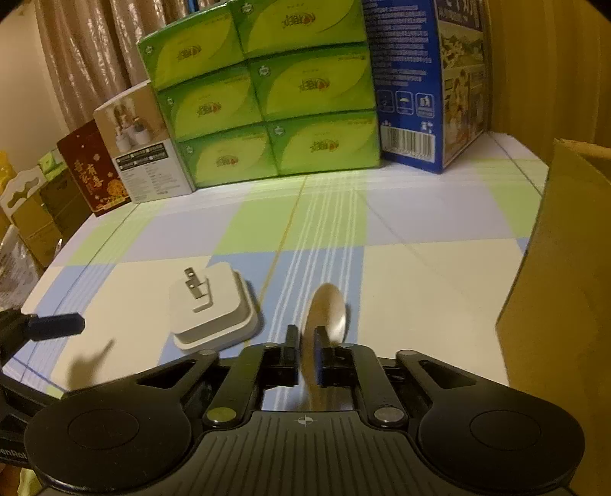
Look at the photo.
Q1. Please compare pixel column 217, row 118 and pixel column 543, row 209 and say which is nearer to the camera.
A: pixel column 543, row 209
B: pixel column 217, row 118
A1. A

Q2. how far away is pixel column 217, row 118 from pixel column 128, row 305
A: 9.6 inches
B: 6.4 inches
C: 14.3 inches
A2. A

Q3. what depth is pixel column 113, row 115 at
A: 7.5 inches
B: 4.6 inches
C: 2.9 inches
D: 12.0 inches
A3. D

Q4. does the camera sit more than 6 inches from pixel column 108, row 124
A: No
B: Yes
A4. B

